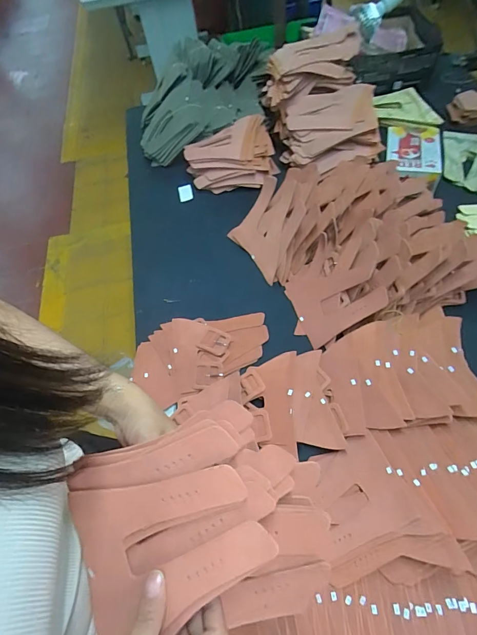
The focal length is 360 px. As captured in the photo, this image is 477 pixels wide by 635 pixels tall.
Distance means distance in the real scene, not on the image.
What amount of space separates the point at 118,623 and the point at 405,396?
426 mm

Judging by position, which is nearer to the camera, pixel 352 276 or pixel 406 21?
pixel 352 276

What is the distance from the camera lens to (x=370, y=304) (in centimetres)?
57.6

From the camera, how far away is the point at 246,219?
2.437 ft

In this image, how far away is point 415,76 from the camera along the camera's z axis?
3.065 ft

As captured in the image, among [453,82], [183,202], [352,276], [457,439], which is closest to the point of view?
[457,439]

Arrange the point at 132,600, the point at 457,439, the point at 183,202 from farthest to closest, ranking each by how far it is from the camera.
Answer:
the point at 183,202 → the point at 457,439 → the point at 132,600

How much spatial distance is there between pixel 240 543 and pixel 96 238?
179.6 centimetres

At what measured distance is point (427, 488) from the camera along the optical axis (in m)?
0.44

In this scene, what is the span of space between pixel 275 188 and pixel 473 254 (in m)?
0.37

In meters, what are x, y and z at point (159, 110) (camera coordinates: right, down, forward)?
(-0.202, -0.528, 0.906)

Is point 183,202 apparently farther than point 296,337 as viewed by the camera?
Yes

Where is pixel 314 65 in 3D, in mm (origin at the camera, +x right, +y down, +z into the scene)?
(166, -549, 774)

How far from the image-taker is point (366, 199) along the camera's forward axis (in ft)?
2.21

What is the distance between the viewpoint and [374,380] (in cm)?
52.8

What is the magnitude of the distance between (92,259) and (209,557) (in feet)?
5.63

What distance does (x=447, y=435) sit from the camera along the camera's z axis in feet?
1.61

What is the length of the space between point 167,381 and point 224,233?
1.202ft

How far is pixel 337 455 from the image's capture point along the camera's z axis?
0.51 metres

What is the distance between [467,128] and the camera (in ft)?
2.78

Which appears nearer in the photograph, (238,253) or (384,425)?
(384,425)

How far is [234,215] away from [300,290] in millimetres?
269

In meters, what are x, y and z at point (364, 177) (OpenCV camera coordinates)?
(0.248, -0.276, 0.701)
